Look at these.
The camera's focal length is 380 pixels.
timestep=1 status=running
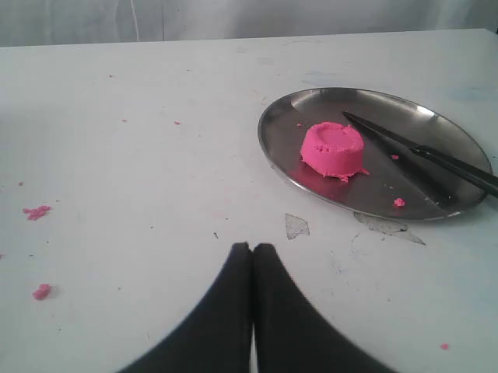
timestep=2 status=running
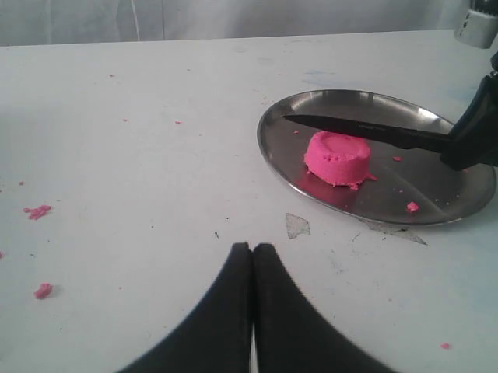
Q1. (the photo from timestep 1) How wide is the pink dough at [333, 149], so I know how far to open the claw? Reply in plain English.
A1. Roughly 6.4 centimeters.

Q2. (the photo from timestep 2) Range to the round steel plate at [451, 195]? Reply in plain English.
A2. It's roughly 38.5 centimeters from the lens.

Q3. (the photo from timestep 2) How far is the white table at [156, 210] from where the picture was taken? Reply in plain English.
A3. Approximately 34.9 centimeters.

